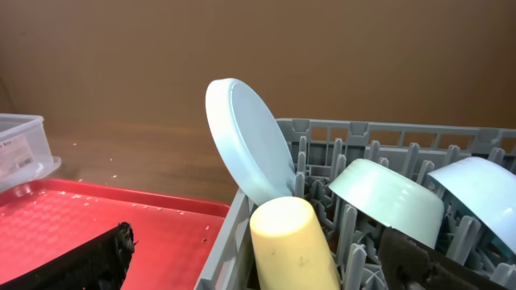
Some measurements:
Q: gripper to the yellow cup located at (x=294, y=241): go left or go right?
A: right
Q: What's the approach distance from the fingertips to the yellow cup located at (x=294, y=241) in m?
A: 0.083
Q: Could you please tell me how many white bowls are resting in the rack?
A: Two
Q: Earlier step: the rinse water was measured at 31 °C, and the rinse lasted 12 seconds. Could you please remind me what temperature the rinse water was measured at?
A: The rinse water was measured at 31 °C.
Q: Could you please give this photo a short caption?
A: Dishes in a grey drying rack
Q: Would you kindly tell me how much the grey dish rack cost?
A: I'm afraid I can't tell its price from the photo.
